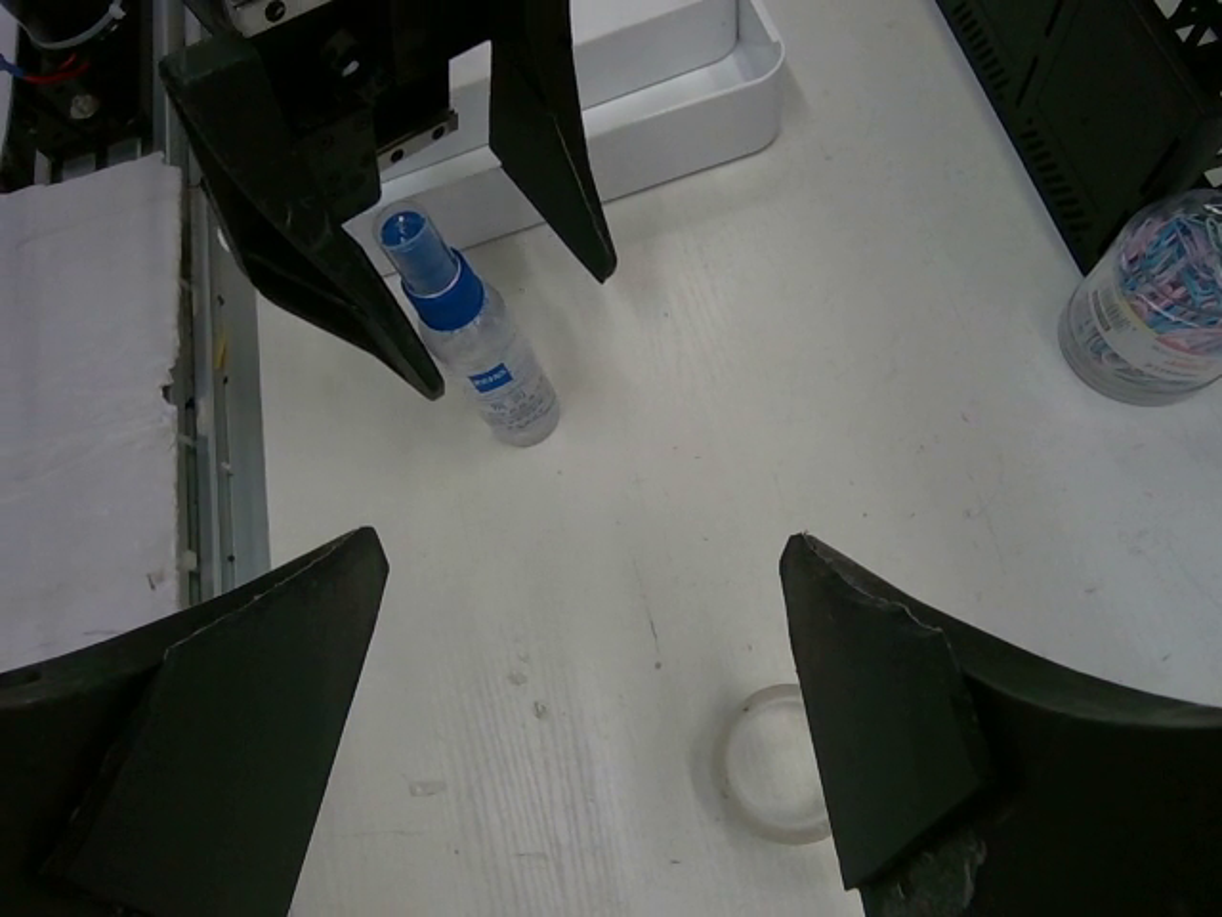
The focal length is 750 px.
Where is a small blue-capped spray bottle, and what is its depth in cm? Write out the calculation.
Location: (468, 329)
Endpoints: (432, 350), (501, 297)
Apparent span = sqrt((501 - 432)^2 + (350 - 297)^2) = 87 px
True span: about 3.0 cm
Depth = focal length * true span / apparent span = 750 * 3.0 / 87 = 25.9 cm
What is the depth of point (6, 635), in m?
0.334
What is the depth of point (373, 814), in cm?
28.1
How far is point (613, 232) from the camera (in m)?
0.357
